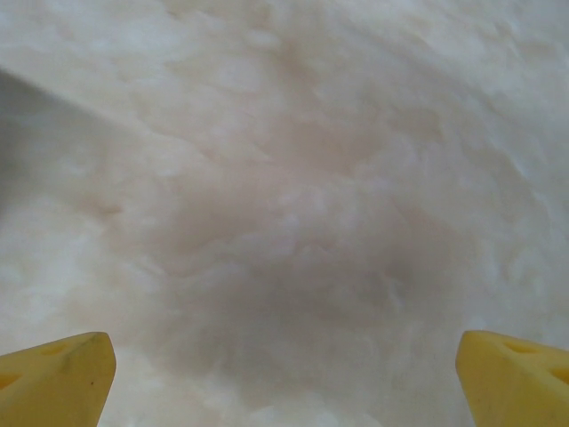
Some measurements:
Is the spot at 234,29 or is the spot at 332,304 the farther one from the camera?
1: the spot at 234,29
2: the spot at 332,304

1

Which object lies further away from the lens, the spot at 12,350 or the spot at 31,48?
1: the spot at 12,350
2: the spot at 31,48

2

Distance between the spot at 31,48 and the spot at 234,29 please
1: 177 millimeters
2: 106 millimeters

2

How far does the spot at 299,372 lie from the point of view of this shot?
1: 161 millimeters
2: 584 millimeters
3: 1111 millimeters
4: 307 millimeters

1

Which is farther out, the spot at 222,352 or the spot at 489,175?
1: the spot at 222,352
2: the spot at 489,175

2

